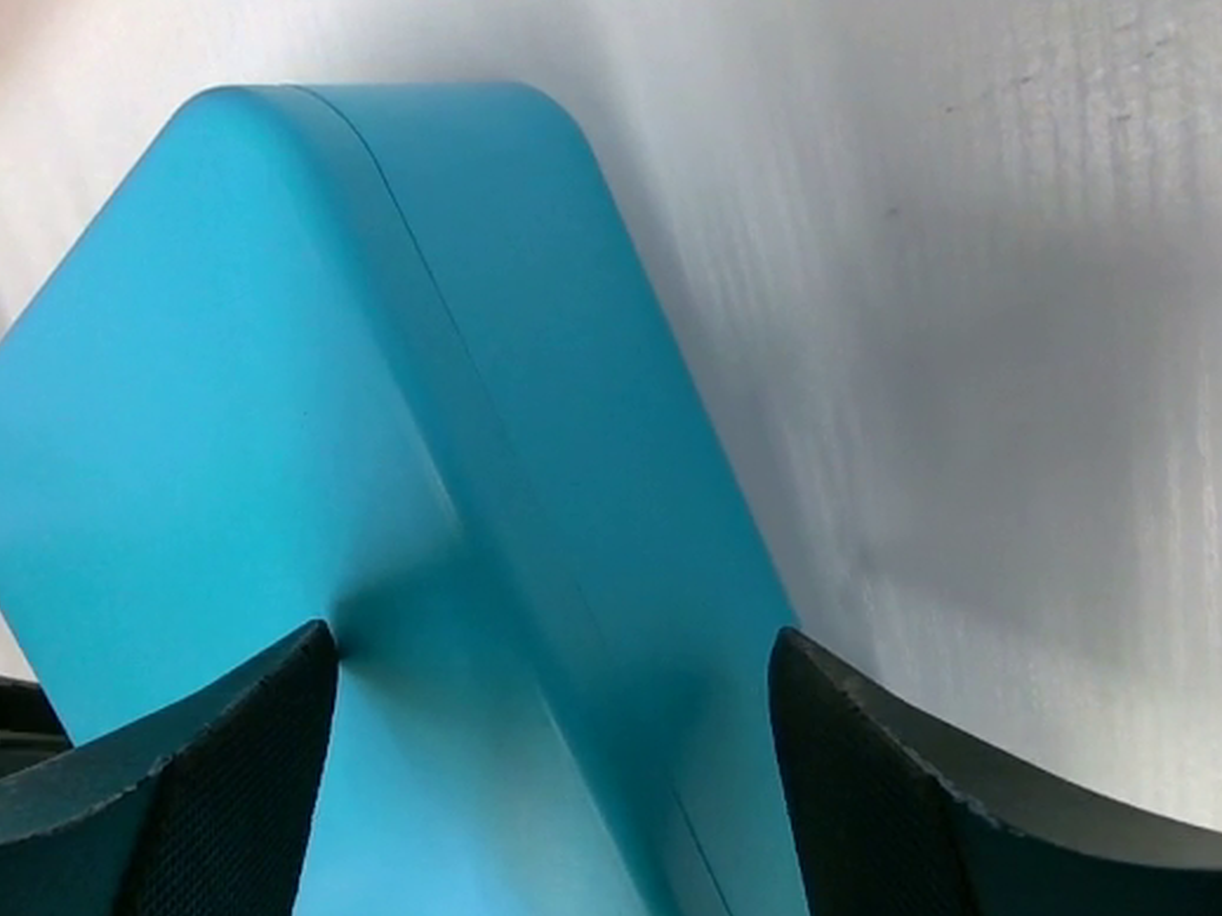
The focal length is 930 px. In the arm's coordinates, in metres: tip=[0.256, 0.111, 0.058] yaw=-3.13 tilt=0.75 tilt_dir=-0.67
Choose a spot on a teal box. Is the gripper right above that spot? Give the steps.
Teal box: pixel (347, 370)
Going straight down, the gripper lands at: (551, 644)
Error right in the picture: about -0.017 m
Error up in the picture: about 0.047 m
Picture right, in the arm's axes = (cos(yaw), sin(yaw)) = (cos(-3.13), sin(-3.13)) = (-1.000, -0.012)
Picture up, in the arm's axes = (-sin(yaw), cos(yaw)) = (0.012, -1.000)
Move = error right * picture right + error up * picture up = -0.017 * (-1.000, -0.012) + 0.047 * (0.012, -1.000) = (0.018, -0.047) m
Goal = tip + move = (0.256, 0.111) + (0.018, -0.047) = (0.274, 0.064) m
Distance to move = sqrt(0.018^2 + (-0.047)^2) = 0.050 m
Lined up (within 0.02 m)? 0.050 >= 0.02, so no
